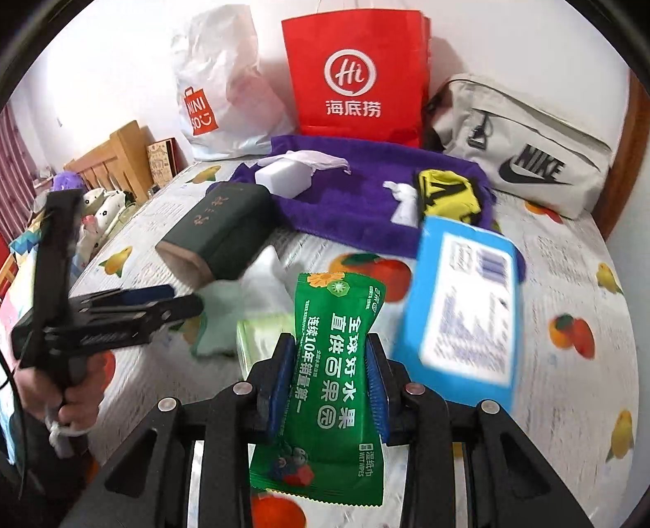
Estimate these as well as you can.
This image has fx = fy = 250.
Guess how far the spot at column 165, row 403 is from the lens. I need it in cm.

Around 6.0 cm.

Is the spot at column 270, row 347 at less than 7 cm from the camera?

No.

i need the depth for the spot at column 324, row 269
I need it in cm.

Around 25.8 cm.

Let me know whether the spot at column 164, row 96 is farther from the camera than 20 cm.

Yes.

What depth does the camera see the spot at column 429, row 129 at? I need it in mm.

Around 370 mm.

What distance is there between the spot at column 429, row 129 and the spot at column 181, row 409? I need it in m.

Around 0.475 m.

